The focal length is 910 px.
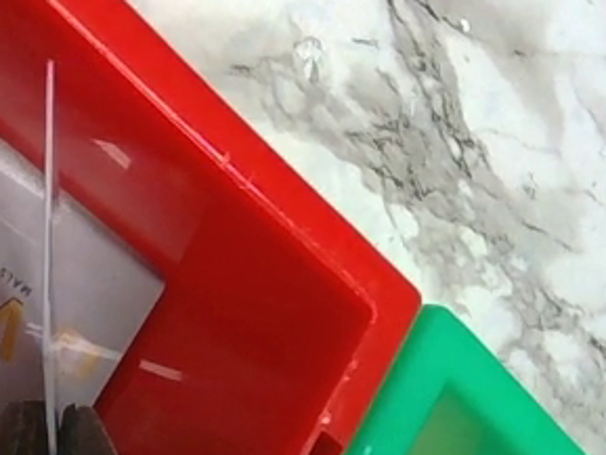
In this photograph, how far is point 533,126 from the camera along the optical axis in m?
0.31

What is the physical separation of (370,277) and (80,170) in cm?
5.7

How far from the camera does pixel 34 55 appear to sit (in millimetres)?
136

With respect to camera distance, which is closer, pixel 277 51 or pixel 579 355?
pixel 277 51

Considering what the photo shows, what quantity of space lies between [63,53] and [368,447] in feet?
0.27

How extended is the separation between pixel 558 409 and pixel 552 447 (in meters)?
0.14

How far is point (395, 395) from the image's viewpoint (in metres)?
0.16

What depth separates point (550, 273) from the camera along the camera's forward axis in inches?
12.64

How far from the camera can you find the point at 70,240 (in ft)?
0.63

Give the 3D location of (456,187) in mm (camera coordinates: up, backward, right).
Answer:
(11, -290, 43)

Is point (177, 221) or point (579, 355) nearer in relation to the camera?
point (177, 221)

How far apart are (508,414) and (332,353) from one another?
0.133ft

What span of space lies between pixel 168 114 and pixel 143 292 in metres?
0.08

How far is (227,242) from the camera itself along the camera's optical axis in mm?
165

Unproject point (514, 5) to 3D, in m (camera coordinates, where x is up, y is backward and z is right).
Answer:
(0.066, -0.303, 0.061)

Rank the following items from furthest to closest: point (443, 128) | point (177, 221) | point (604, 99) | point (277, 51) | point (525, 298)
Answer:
1. point (604, 99)
2. point (525, 298)
3. point (443, 128)
4. point (277, 51)
5. point (177, 221)

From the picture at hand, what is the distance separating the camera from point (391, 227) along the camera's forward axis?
27.4cm

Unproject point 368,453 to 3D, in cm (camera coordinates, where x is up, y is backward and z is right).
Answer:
(-3.9, -16.0, 1.1)

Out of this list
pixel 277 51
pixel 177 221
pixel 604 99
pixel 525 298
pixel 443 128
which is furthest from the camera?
pixel 604 99

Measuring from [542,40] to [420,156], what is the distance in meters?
0.06

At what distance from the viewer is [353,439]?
0.16 meters

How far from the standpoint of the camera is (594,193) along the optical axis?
1.094 feet
